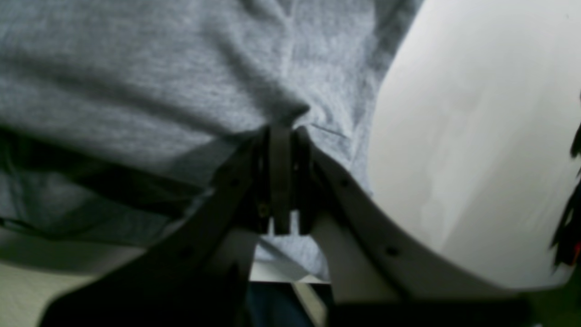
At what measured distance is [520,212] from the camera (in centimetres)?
36.7

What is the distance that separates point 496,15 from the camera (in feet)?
0.75

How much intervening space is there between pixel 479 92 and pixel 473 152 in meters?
0.07

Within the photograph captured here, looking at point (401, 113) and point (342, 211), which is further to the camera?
point (401, 113)

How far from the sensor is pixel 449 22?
20.4 cm

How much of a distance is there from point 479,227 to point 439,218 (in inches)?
3.72

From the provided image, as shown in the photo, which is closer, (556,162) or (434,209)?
(434,209)

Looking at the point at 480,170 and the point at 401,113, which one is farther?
the point at 480,170

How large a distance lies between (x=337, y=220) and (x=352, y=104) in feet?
0.36

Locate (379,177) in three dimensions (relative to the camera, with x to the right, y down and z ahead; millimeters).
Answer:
(77, 13, 218)

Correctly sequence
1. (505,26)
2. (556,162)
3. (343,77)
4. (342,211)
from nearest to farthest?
(342,211), (343,77), (505,26), (556,162)

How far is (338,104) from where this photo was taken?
0.16m

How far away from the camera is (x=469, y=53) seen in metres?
0.23

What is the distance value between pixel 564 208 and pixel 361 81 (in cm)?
55.9

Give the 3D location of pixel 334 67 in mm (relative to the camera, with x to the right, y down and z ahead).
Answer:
(26, -58, 151)

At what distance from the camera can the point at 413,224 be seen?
0.850 ft

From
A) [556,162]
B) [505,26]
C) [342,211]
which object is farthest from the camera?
[556,162]

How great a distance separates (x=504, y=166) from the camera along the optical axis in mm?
309

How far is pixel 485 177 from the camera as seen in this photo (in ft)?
0.97

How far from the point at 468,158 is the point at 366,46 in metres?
0.20

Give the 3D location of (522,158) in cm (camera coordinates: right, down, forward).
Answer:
(30.6, -0.7, 32.6)

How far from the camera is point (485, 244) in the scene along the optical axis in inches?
13.51

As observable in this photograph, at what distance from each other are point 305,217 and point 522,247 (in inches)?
19.57
